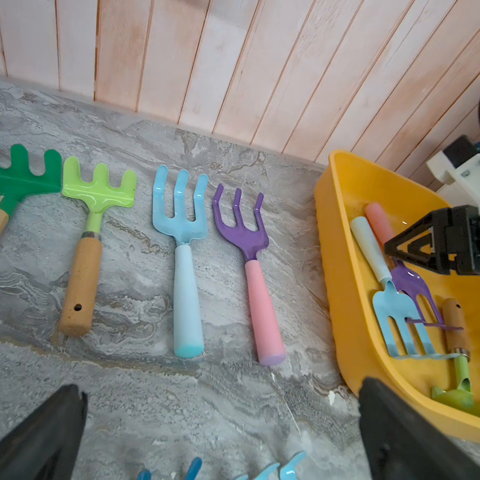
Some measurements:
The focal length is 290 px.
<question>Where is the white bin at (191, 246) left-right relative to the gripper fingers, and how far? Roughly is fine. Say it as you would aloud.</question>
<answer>no white bin in this image</answer>
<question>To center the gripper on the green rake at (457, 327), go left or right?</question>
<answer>right</answer>
